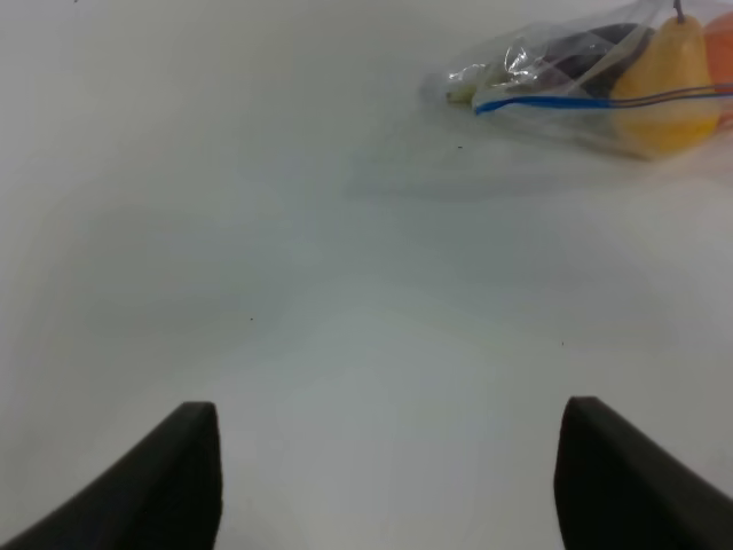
[request] For the bag at (573, 79) and the point at (343, 513), which is farther from the camera? Reply in plain English.
[reply] From the camera's viewpoint, the farther of the bag at (573, 79) and the point at (343, 513) is the bag at (573, 79).
[request] If you stretched a string from the bag at (573, 79) straight to the point at (565, 24), how long would it be? No need to be exact. Reply in plain English.
[reply] The distance of the bag at (573, 79) from the point at (565, 24) is about 0.08 m.
[request] Is the point at (210, 75) located more distant from the camera compared to the point at (728, 343)? Yes or no?
[reply] Yes.
[request] Judging by depth only, is the point at (330, 440) nearer to the viewer than the point at (163, 88)? Yes or no?
[reply] Yes.
[request] Is the camera closer to the point at (565, 24) than to the point at (700, 183)? Yes or no?
[reply] No.
[request] how far the point at (700, 183) from the point at (163, 88)
No need to be exact. Reply in plain English.
[reply] The distance separating the point at (700, 183) and the point at (163, 88) is roughly 0.40 m.
[request] What is the Euclidean distance between the point at (330, 440) and the point at (728, 343)? No need to be exact. Reply in plain English.
[reply] The point at (728, 343) lies at a distance from the point at (330, 440) of about 0.24 m.
